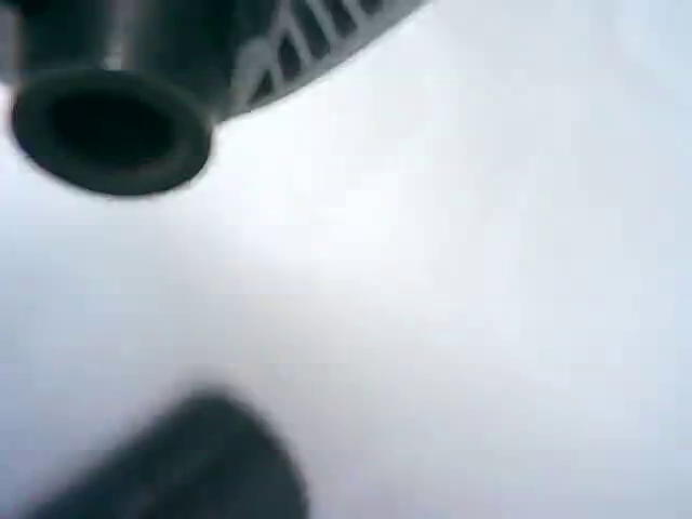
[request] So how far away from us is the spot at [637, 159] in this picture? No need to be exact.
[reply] Roughly 14 cm.
